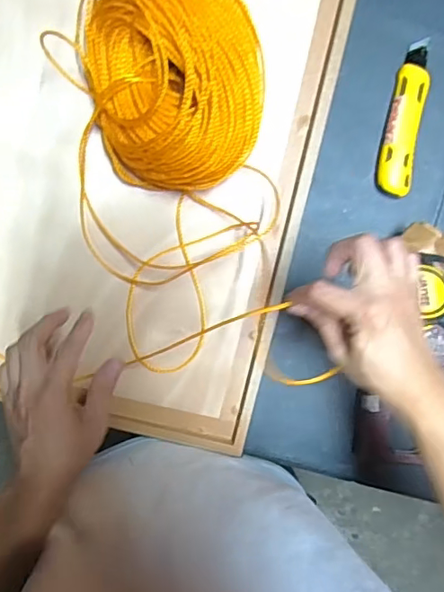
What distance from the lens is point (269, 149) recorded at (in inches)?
24.40

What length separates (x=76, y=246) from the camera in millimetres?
606

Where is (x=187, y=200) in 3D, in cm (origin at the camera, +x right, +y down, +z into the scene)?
(-4.1, -10.2, 60.7)

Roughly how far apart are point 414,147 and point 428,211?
0.07 m

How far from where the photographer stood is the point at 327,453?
2.064 ft

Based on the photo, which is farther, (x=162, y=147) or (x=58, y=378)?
(x=162, y=147)

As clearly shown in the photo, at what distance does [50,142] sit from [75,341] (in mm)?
279

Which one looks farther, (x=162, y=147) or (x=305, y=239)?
(x=305, y=239)

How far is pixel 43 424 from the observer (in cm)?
41.0

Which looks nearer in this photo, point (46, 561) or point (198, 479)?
point (46, 561)

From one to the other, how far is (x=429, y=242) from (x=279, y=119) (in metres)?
0.21

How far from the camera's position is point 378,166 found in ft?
2.03

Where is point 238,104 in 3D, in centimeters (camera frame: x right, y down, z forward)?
(1.2, -17.4, 52.9)

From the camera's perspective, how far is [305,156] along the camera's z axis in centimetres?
60.1

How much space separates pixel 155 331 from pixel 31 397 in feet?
0.70

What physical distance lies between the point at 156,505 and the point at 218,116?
360 millimetres

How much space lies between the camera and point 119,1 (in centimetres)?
52.4

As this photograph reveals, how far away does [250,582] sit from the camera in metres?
0.31

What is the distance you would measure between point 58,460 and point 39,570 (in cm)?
8.6

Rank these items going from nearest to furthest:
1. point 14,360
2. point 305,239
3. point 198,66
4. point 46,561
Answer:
point 46,561 < point 14,360 < point 198,66 < point 305,239

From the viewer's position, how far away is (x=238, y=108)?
53.0 centimetres

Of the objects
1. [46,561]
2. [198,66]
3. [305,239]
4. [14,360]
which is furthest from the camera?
[305,239]

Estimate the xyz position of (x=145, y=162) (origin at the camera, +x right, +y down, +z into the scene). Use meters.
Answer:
(-0.080, -0.132, 0.556)
